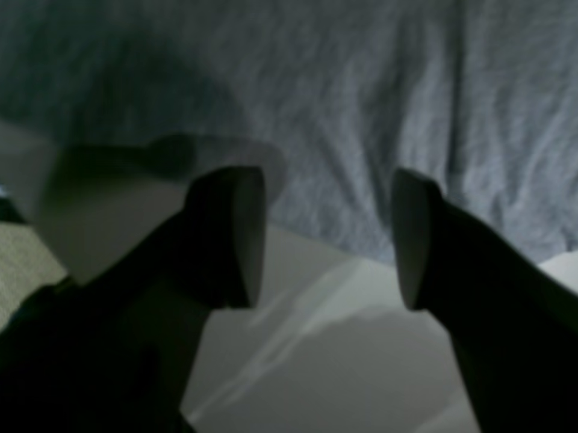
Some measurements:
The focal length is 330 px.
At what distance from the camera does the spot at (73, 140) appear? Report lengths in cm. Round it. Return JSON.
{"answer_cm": 12}
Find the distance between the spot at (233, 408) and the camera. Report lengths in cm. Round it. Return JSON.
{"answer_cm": 21}
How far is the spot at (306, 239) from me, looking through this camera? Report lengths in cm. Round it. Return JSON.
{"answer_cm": 16}
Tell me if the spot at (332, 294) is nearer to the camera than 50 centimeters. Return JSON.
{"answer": true}
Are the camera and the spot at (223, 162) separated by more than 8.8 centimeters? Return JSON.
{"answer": true}
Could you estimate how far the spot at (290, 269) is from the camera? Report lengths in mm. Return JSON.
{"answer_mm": 170}
